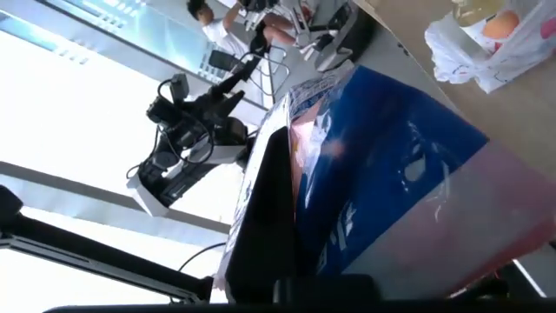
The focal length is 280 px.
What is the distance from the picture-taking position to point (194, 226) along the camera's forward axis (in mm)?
1662

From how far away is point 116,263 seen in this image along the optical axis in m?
0.382

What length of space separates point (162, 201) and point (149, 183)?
0.194ft

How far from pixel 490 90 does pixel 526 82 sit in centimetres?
4.4

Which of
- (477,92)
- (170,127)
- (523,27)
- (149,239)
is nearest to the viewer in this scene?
(523,27)

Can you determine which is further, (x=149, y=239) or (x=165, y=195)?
(x=149, y=239)

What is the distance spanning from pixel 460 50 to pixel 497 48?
4.6 cm

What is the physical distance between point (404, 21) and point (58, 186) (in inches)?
67.57

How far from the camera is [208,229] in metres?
1.690

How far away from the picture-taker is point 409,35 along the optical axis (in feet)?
2.267

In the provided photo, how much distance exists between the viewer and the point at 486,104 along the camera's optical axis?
18.16 inches

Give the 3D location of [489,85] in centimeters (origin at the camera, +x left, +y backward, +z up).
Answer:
(-32.5, -43.3, 10.7)

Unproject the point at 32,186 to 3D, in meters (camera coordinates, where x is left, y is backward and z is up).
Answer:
(1.248, -1.432, -0.157)

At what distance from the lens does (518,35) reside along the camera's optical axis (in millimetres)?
371

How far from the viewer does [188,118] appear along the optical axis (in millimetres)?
616

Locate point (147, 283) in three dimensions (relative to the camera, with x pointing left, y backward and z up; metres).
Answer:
(0.191, -0.413, -0.187)

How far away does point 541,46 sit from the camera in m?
0.371

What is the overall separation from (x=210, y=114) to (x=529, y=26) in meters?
0.549

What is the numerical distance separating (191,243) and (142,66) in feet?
5.563

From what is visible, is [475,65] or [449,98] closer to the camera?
[475,65]

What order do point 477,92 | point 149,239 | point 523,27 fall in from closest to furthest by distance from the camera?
1. point 523,27
2. point 477,92
3. point 149,239

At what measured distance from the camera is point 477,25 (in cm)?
38.6

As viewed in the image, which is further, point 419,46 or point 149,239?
point 149,239
